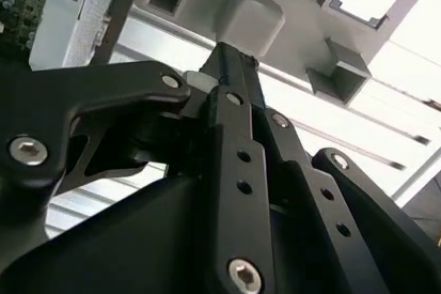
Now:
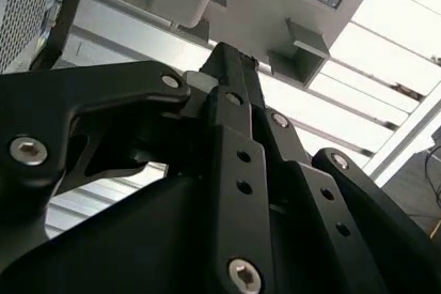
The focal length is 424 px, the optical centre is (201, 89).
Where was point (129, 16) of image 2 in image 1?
[172, 35]
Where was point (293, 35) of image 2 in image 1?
[334, 55]
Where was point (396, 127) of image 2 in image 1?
[427, 141]
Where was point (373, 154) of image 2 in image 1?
[403, 167]
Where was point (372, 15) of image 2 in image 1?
[410, 35]
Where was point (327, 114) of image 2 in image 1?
[360, 129]
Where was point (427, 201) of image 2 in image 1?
[435, 205]
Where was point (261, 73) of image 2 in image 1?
[298, 89]
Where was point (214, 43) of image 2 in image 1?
hidden
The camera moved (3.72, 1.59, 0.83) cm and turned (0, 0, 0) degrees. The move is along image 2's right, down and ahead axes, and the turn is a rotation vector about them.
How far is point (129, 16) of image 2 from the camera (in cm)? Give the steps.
In image 1: (172, 35)
Lens distortion: small
With the camera's turn undone = (172, 35) rotated by (0, 0, 0) degrees = (172, 35)
Shift in x = 172 − 129 = 43 px
Pixels from centre = 172 − 201 = -29 px
Depth = (focal length × move right − pixels from centre × move ahead) ÷ shift = (424 × 3.72 − (-29) × 0.83) ÷ 43 = (1577.28 − (-24.07)) ÷ 43 = 1601.35 ÷ 43 = 37.2 cm
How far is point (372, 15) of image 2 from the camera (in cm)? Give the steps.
In image 1: (410, 35)
Lens distortion: small
With the camera's turn undone = (410, 35) rotated by (0, 0, 0) degrees = (410, 35)
Shift in x = 410 − 372 = 38 px
Pixels from centre = 410 − 201 = 209 px
Depth = (focal length × move right − pixels from centre × move ahead) ÷ shift = (424 × 3.72 − 209 × 0.83) ÷ 38 = (1577.28 − 173.47) ÷ 38 = 1403.81 ÷ 38 = 36.9 cm
